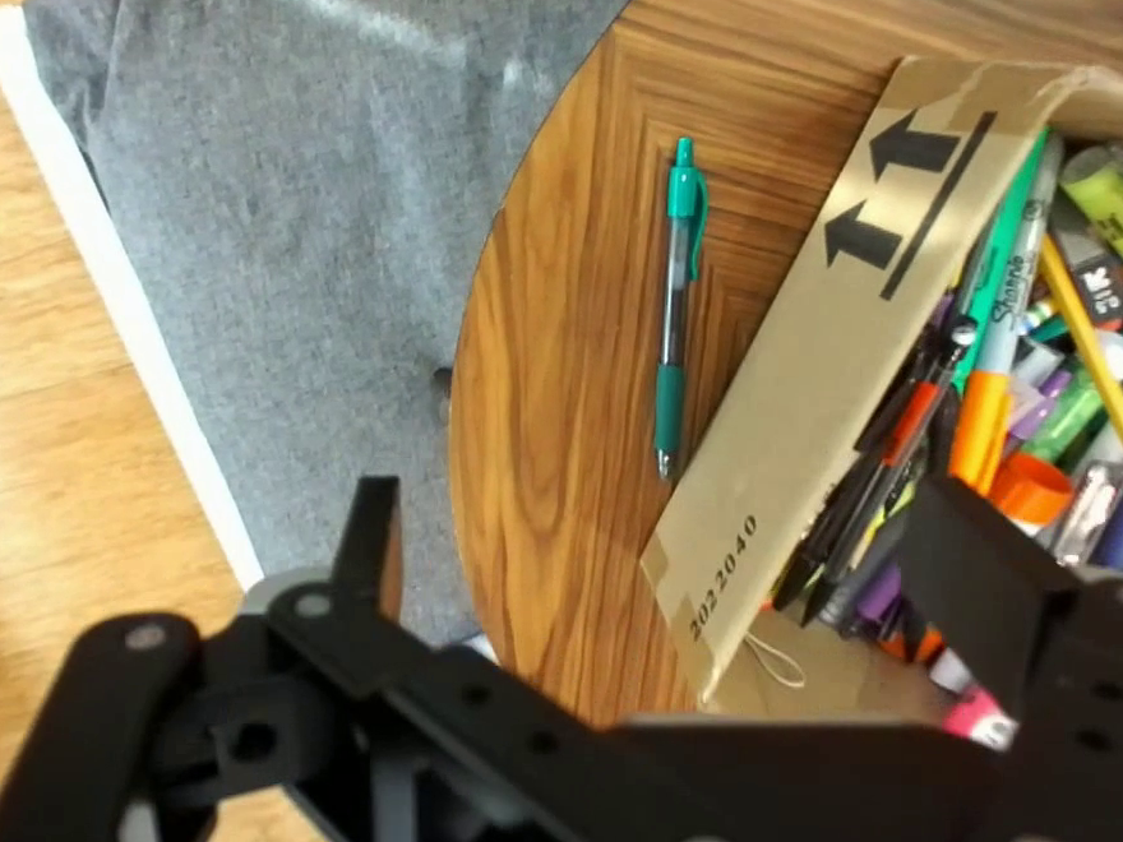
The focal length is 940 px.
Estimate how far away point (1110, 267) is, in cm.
33.9
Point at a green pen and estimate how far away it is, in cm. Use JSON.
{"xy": [684, 192], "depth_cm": 36.6}
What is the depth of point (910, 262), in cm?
28.7
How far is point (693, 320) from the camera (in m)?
0.386
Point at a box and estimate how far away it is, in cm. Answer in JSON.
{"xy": [962, 115], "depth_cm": 29.0}
